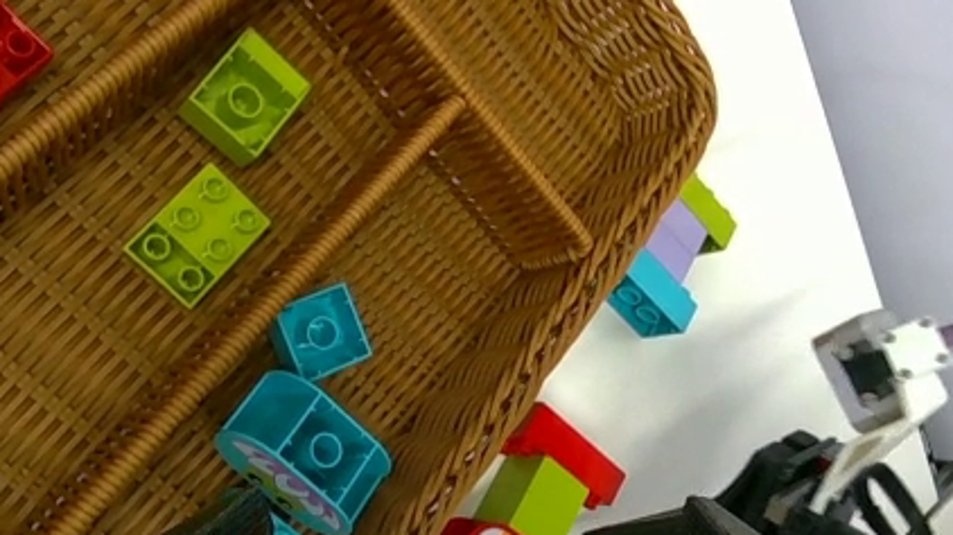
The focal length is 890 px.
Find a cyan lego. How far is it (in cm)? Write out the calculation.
Location: (319, 339)
Edge pixels: (279, 351), (358, 318)
Size in pixels = √((358 − 279)² + (351 − 318)²) = 86 px
Actual size ≈ 3.5 cm
Distance = focal length × actual size / size in pixels = 890 × 3.5 / 86 = 36.2 cm
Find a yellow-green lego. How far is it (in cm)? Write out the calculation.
Location: (204, 229)
Edge pixels: (156, 279), (240, 194)
Size in pixels = √((240 − 156)² + (279 − 194)²) = 120 px
Actual size ≈ 4.5 cm
Distance = focal length × actual size / size in pixels = 890 × 4.5 / 120 = 33.4 cm
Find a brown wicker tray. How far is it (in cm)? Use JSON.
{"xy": [7, 407], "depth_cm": 30.6}
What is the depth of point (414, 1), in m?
0.403
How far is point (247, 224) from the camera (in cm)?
33.7
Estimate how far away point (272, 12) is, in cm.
36.5
